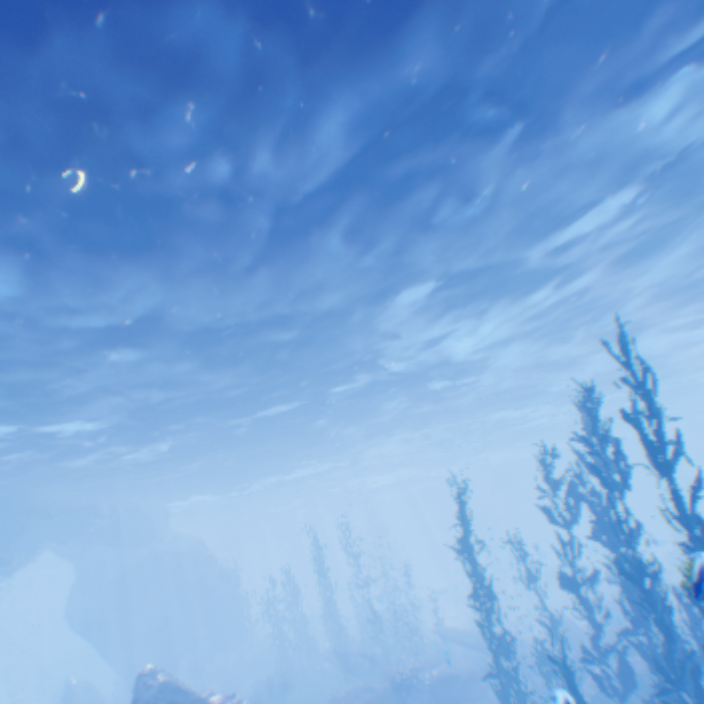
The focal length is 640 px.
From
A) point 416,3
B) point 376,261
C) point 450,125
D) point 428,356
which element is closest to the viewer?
point 416,3

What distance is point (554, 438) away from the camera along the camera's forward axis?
60.3m

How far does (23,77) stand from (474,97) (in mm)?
6806

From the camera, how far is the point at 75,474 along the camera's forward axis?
27371 mm

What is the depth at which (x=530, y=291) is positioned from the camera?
20.8 metres

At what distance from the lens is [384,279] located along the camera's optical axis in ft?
55.4

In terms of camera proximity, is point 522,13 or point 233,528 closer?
point 522,13

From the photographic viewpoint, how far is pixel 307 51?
30.2 ft

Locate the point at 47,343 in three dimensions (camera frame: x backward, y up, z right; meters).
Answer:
(-14.84, 0.15, -7.40)

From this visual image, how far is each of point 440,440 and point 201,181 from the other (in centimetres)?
3578

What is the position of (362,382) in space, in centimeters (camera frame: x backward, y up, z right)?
(-2544, -133, 23)

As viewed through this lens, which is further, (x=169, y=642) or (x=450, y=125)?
(x=169, y=642)

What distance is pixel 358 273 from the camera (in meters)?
16.1

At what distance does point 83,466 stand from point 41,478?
2082 mm

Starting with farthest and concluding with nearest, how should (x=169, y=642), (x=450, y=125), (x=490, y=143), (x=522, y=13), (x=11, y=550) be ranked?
1. (x=169, y=642)
2. (x=11, y=550)
3. (x=490, y=143)
4. (x=450, y=125)
5. (x=522, y=13)

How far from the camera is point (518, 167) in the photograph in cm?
1368

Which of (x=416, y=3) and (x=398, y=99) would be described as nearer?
(x=416, y=3)

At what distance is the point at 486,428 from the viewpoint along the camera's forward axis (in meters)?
44.6

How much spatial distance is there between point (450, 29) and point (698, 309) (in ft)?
75.2

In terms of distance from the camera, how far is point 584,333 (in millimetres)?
27413

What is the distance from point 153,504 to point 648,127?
33.6m

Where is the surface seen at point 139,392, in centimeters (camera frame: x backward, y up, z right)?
(-1966, -134, -682)

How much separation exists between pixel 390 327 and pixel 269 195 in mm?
9085
